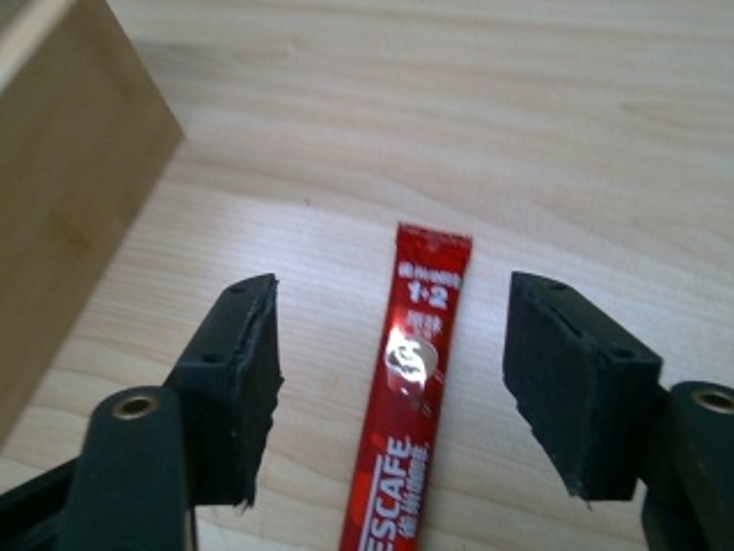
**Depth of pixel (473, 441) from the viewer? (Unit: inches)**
approx. 6.0in

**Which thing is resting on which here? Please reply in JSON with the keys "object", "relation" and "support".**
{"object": "red packet", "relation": "on", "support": "light wooden surface"}

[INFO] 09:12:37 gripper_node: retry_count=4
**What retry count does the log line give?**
The log line gives a retry count of 4.

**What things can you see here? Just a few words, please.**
Red Nescafe stick, black gripper jaws, wooden surface, wooden panel

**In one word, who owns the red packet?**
Unknown

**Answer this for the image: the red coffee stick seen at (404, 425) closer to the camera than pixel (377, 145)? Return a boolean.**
true

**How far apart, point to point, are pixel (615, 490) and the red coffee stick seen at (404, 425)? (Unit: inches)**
approx. 2.9in

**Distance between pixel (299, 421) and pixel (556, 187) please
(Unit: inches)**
approx. 5.0in

